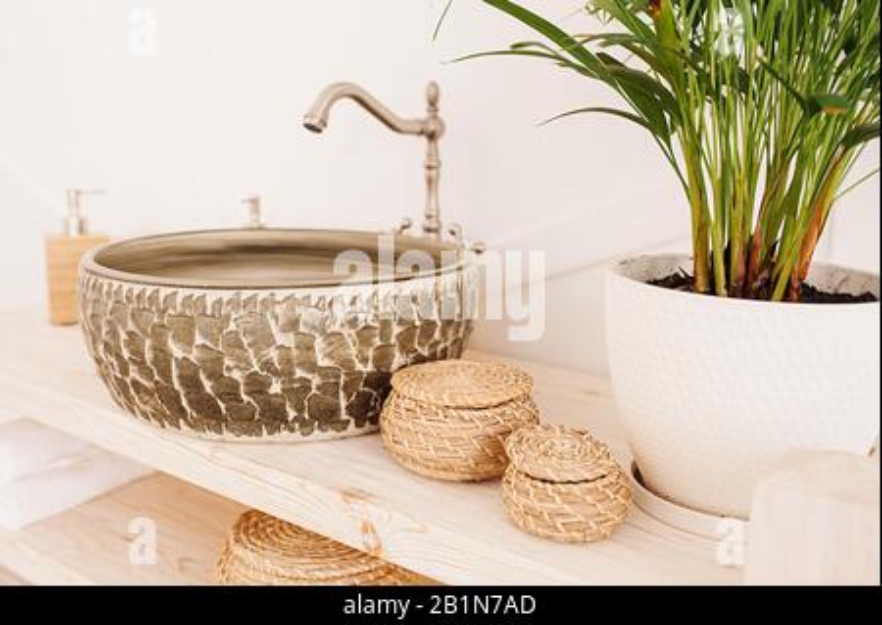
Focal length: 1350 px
Along the viewing direction, how far away is the brushed metal faucet?
A) 1.58 m B) 1.03 m
=> A
Would you say the wooden soap dispenser or the textured ceramic bowl sink is farther from the camera?
A) the wooden soap dispenser B) the textured ceramic bowl sink
=> A
What's the depth of the round woven basket at (x=298, y=559) in this frame?
A) 0.89 m B) 1.30 m C) 0.61 m
=> B
What's nearer the camera in this picture, pixel (x=814, y=480) or pixel (x=508, y=320)?
A) pixel (x=508, y=320) B) pixel (x=814, y=480)
=> B
From where this photo was taken, how far away is pixel (x=398, y=302)?
A) 1.30 m B) 0.86 m
=> A
Would you say pixel (x=83, y=398) sits under 0.65 m away from the camera?
A) No B) Yes
=> A
